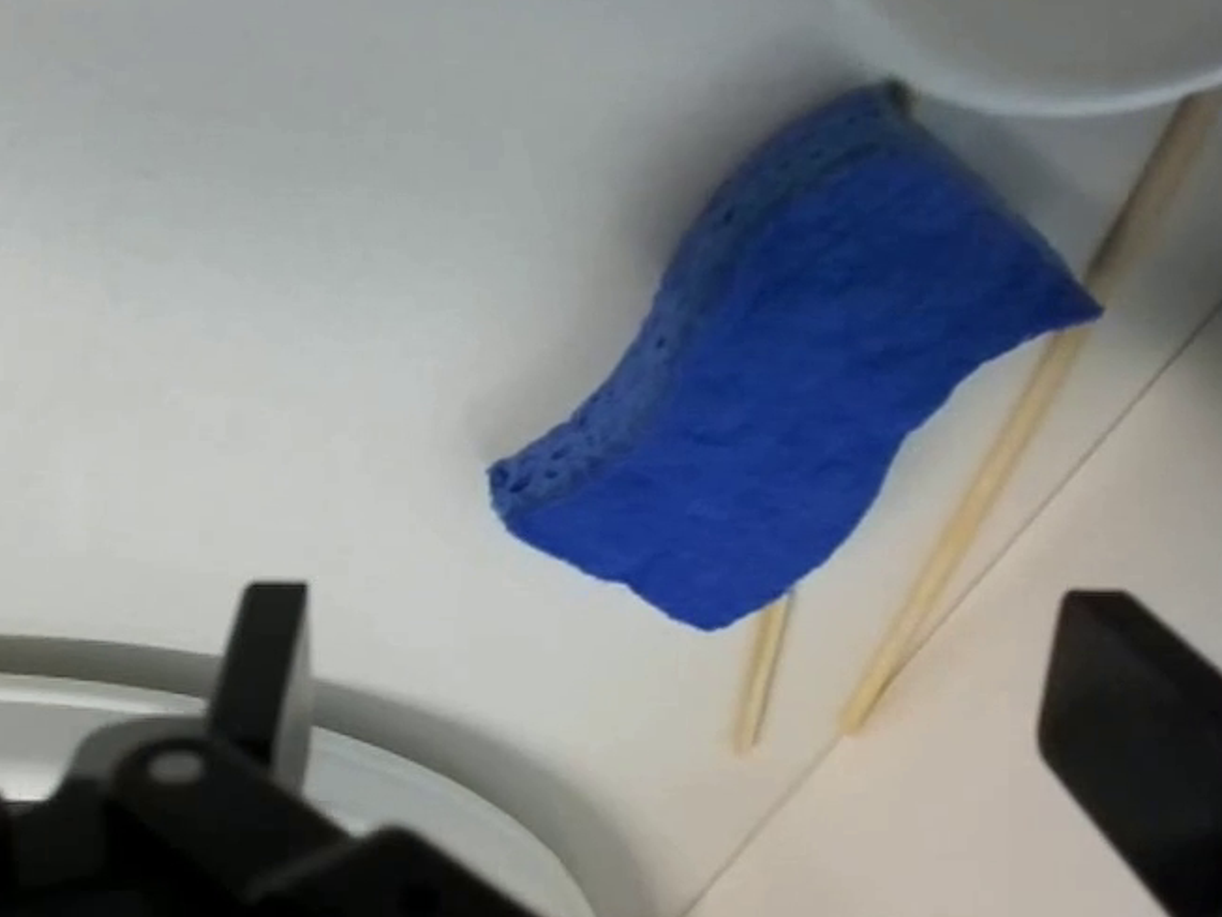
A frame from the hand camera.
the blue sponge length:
11.1 cm
